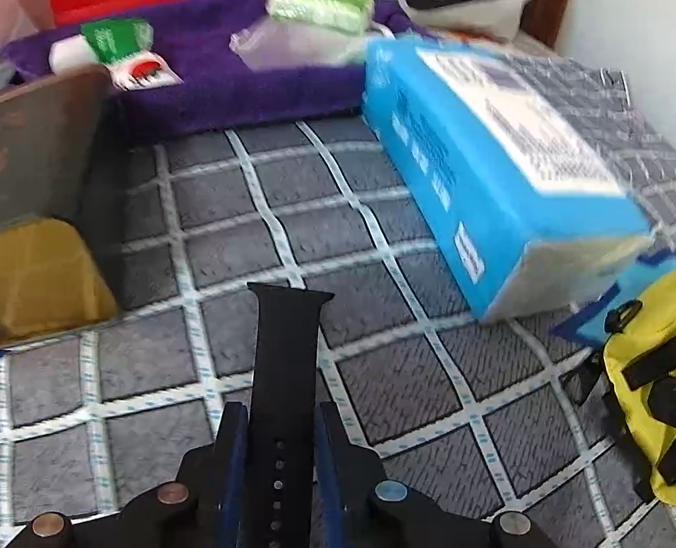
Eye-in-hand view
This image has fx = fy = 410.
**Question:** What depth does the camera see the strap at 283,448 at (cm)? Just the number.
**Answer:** 11.8

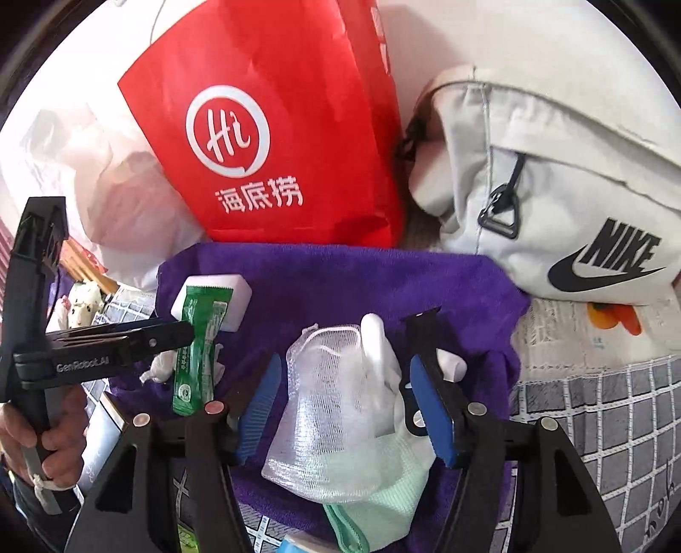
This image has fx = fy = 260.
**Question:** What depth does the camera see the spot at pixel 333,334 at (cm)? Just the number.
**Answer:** 16.6

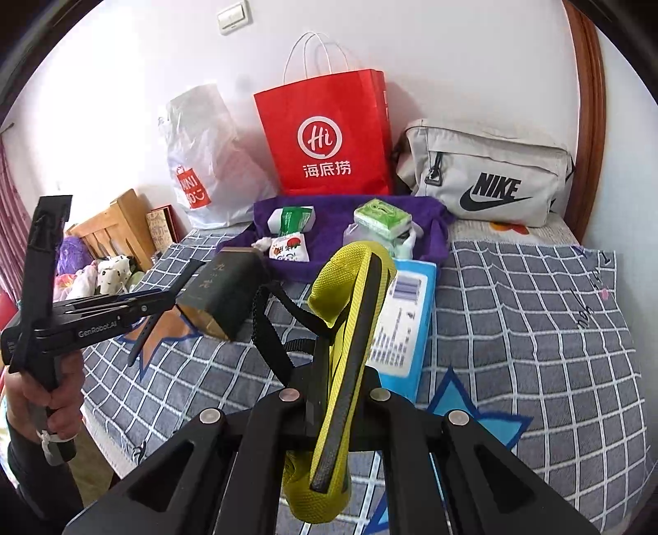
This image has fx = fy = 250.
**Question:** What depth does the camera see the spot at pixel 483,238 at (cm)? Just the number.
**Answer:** 37.2

